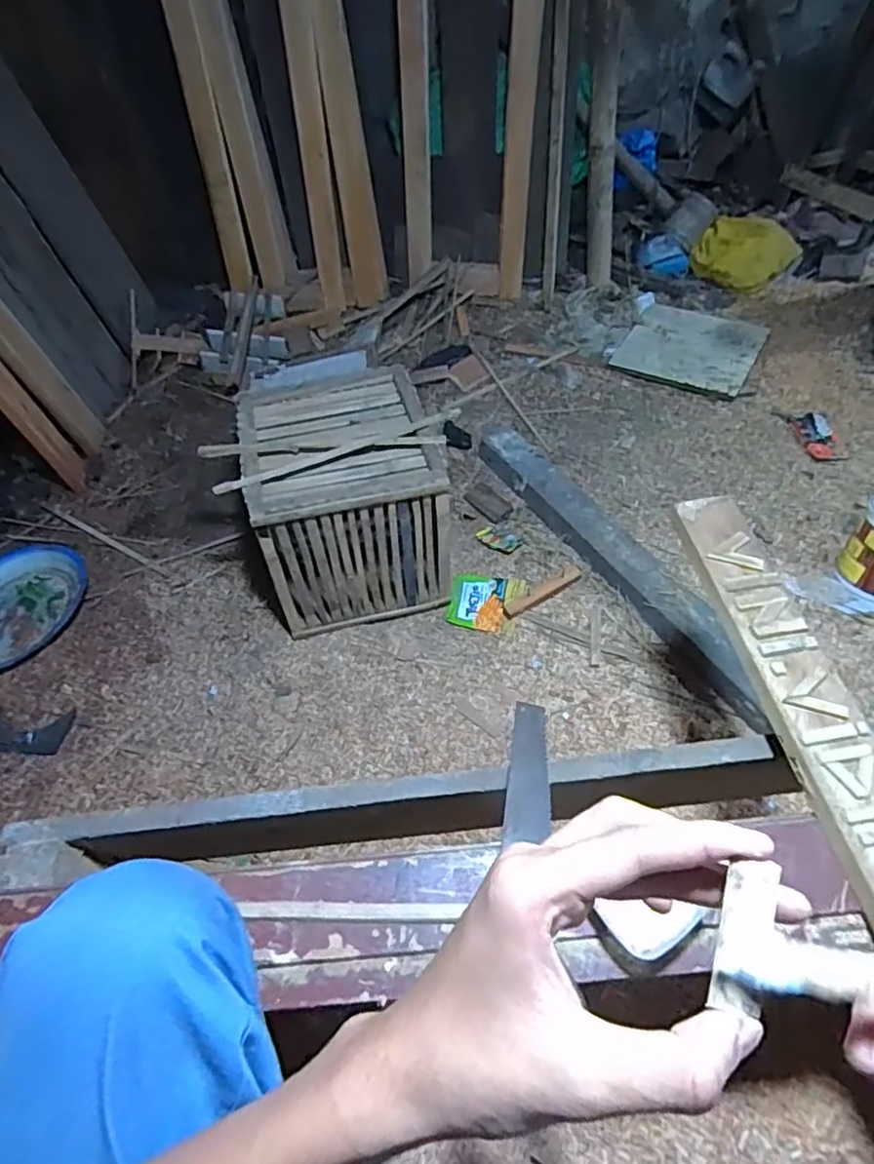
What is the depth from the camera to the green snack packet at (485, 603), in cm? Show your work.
Edge pixels: (453, 579), (524, 591)
Real size across the line of sight: about 17.6 cm
Apparent size = sqrt((524 - 453)^2 + (591 - 579)^2) = 72 px
Focal length: about 630 px
Distance from the camera = focal length * real size / apparent size = 630 * 17.6 / 72 = 154.0 cm
